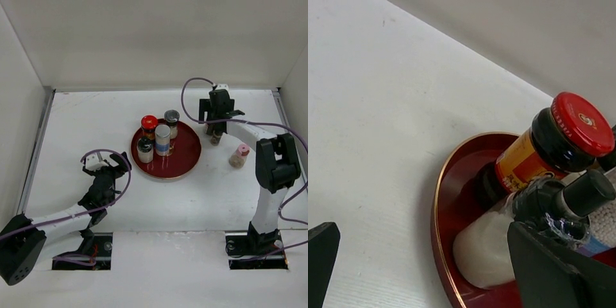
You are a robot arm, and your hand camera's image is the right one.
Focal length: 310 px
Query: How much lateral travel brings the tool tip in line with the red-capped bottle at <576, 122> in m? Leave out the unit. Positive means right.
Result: 0.122
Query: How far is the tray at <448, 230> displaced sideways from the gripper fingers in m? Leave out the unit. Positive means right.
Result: 0.022
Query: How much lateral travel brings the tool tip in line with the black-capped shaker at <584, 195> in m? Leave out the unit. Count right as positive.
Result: 0.104
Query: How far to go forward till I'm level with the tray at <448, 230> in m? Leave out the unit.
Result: 0.086
